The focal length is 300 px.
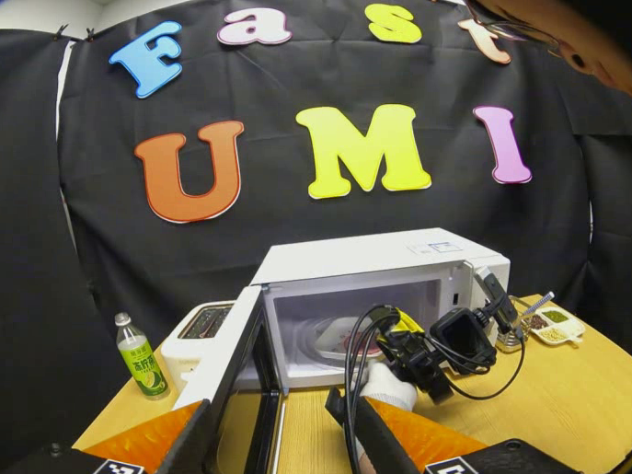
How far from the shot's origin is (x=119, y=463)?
0.169ft

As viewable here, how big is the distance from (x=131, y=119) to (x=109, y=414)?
81.5 centimetres

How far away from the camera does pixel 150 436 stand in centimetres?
8.0

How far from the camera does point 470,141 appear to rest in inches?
28.95

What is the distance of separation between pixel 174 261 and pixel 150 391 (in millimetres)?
384

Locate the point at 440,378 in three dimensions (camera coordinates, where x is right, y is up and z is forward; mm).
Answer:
(137, -165, 260)

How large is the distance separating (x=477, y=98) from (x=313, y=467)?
1085 mm

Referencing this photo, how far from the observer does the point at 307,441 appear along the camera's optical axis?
0.31 metres

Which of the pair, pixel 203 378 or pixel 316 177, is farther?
pixel 316 177

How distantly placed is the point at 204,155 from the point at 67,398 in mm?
857

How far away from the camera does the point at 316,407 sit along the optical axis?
1.282ft

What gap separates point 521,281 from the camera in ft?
2.56

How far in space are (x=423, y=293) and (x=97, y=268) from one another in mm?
806

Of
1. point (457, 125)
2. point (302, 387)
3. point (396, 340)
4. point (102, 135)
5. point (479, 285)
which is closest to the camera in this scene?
point (396, 340)

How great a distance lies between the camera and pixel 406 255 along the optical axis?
44.1cm

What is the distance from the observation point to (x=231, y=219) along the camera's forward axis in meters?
0.71

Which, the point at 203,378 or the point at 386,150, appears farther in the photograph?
the point at 386,150

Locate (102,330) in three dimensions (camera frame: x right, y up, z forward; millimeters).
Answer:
(-606, -284, 633)

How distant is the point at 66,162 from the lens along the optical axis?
0.59 m

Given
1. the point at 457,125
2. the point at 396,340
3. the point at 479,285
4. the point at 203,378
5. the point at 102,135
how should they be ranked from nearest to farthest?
the point at 203,378
the point at 396,340
the point at 479,285
the point at 102,135
the point at 457,125

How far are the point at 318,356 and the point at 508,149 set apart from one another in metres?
0.85

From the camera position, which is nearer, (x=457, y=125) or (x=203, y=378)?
(x=203, y=378)

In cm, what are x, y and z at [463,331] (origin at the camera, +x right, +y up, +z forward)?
(17.0, -11.5, 28.7)
